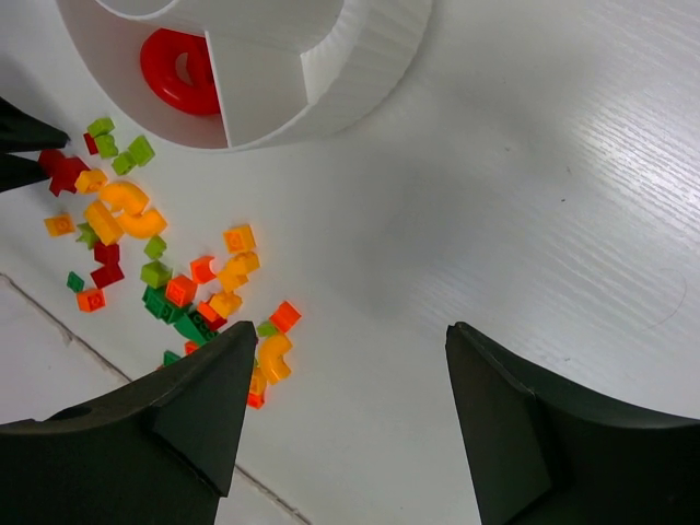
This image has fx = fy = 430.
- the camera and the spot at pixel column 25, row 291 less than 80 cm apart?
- yes
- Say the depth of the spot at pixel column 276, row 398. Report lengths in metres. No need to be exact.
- Maybe 0.33 m.
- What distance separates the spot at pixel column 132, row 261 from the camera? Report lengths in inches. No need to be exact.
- 14 in.
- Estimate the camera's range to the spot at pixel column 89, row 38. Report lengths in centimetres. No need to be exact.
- Somewhere near 18 cm.
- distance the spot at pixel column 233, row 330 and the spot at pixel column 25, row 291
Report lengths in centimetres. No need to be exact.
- That's roughly 40 cm.
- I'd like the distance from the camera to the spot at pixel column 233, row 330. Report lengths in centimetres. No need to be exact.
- Somewhere near 13 cm.
